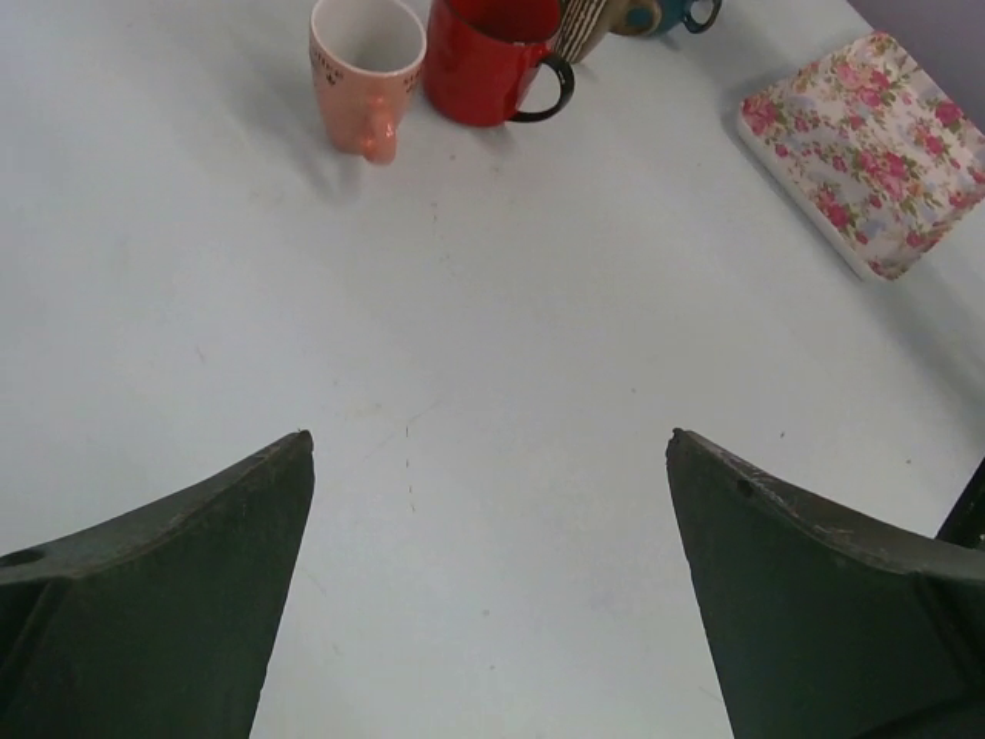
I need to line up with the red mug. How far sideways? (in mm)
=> left by 4
